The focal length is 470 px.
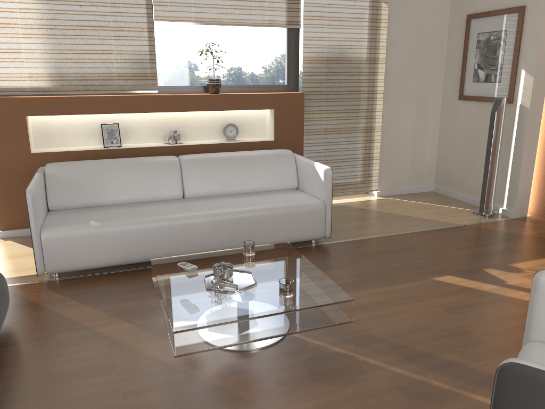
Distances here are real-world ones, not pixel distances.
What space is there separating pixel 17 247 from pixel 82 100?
1.36 m

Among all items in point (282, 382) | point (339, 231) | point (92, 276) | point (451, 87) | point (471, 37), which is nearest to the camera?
point (282, 382)

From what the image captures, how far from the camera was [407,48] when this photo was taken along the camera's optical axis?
17.1 ft

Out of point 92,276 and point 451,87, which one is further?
point 451,87

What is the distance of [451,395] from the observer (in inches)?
83.0

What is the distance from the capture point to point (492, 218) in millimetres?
4684

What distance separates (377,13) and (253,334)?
3968mm

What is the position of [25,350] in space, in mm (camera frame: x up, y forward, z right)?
(-761, 2459, -1285)

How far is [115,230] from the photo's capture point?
10.8 ft

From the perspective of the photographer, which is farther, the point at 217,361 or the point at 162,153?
the point at 162,153

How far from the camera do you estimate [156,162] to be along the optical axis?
155 inches

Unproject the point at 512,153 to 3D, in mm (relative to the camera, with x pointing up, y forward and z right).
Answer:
(506, 4648, 2361)

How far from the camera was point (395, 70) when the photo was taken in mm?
5212

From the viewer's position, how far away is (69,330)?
2648 mm

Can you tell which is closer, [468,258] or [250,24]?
[468,258]

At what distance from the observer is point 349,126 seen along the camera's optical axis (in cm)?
517

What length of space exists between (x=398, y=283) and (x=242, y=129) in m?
2.46

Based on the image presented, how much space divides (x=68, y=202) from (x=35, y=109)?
3.13 ft

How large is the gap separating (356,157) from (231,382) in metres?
3.56

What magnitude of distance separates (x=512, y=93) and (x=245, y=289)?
3565 mm

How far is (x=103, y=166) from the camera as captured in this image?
3.80 metres

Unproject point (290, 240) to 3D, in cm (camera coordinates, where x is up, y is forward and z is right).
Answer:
(-29, 381, 15)

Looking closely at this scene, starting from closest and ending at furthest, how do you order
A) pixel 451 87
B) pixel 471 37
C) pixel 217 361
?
1. pixel 217 361
2. pixel 471 37
3. pixel 451 87
